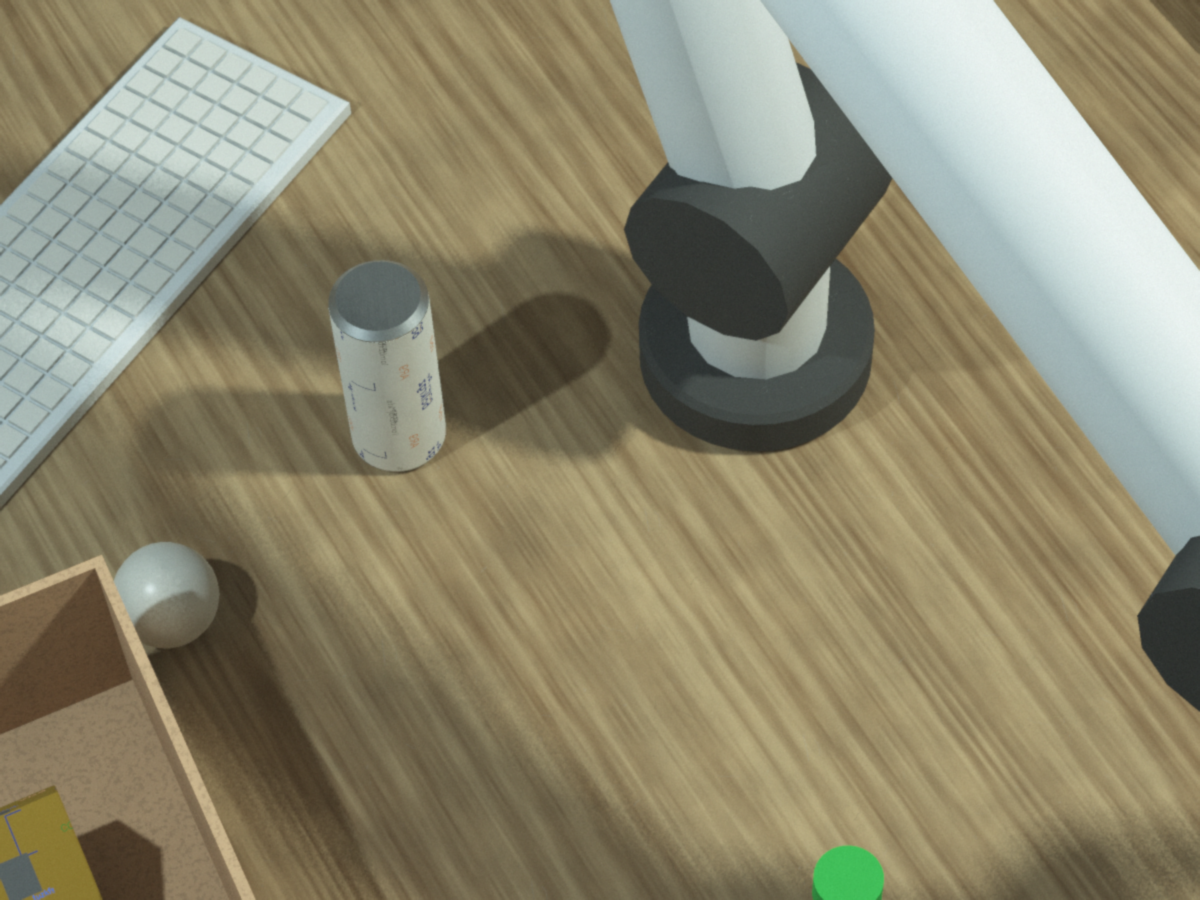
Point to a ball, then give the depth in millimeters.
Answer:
[168,593], 1532 millimeters

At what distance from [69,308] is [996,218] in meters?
0.677

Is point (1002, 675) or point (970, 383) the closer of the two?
point (1002, 675)

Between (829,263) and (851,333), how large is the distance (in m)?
0.103

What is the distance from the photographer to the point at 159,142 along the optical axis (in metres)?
1.745

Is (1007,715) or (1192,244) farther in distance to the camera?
(1192,244)

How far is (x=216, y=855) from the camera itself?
143.4 cm

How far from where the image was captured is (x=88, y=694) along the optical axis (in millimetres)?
1553

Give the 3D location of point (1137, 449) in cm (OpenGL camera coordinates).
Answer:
(21.9, 0.0, -118.7)

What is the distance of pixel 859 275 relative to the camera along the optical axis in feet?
5.573

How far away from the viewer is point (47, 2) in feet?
6.007

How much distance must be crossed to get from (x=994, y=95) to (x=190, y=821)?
1.955 feet

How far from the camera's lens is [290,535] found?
1.612 m

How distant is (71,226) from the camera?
171.2cm

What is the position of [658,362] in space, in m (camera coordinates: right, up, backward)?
(0.033, 0.049, -1.626)

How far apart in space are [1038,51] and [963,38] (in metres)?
0.603

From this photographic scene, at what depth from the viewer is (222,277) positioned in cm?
171.0
